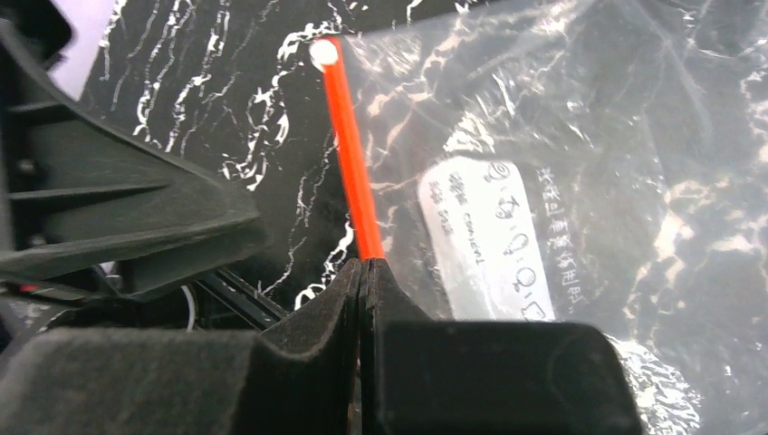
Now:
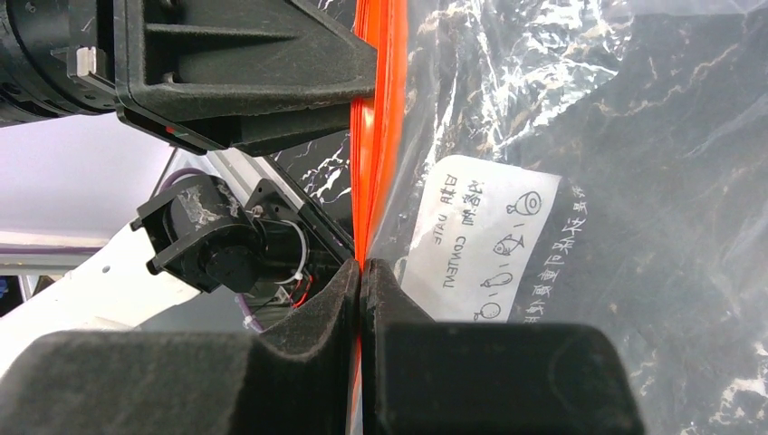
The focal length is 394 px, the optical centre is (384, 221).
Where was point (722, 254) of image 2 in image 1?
[586, 236]
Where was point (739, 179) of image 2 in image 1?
[587, 168]
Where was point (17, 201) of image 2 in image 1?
out of view
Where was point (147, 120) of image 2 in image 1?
moved
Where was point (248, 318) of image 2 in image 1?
hidden
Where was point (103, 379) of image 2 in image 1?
on the gripper
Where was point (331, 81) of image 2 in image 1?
moved
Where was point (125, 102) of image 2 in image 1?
moved
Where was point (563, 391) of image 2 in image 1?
on the gripper
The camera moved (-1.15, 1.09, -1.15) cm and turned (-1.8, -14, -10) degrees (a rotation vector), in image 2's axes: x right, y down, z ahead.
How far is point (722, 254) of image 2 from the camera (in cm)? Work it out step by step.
Match in image 1: (586, 236)
Lens distortion: small
Without the rotation = (586, 236) rotated by (1.8, 14, 10) degrees = (721, 276)
Disparity in y = 276 - 254 = 22 px
Pixels from centre = 276 - 221 = 55 px
Depth = (focal length * move down - pixels from centre * move ahead) / disparity = (394 * 1.09 - 55 * (-1.15)) / 22 = (429.46 - (-63.25)) / 22 = 492.71 / 22 = 22.4 cm
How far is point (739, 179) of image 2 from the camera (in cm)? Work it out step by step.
Match in image 1: (587, 168)
Lens distortion: small
Without the rotation = (587, 168) rotated by (1.8, 14, 10) degrees = (739, 197)
Disparity in y = 197 - 179 = 18 px
Pixels from centre = 197 - 221 = -24 px
Depth = (focal length * move down - pixels from centre * move ahead) / disparity = (394 * 1.09 - (-24) * (-1.15)) / 18 = (429.46 - 27.6) / 18 = 401.86 / 18 = 22.3 cm
